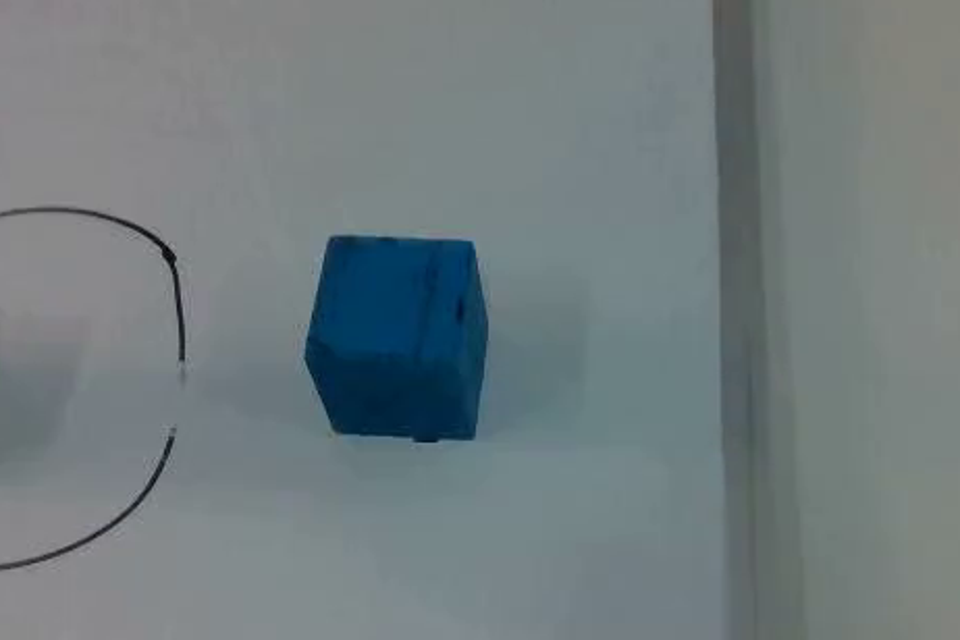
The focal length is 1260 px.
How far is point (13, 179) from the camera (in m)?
0.505
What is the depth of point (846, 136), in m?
0.510
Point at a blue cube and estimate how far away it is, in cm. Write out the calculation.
Position in the image: (397, 333)
Opposite edges: (392, 435), (402, 240)
Size in the image = √((402 − 392)² + (435 − 240)²) = 195 px
True size ≈ 6.6 cm
Depth = focal length × true size / size in the image = 1260 × 6.6 / 195 = 42.6 cm
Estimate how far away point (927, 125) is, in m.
0.511
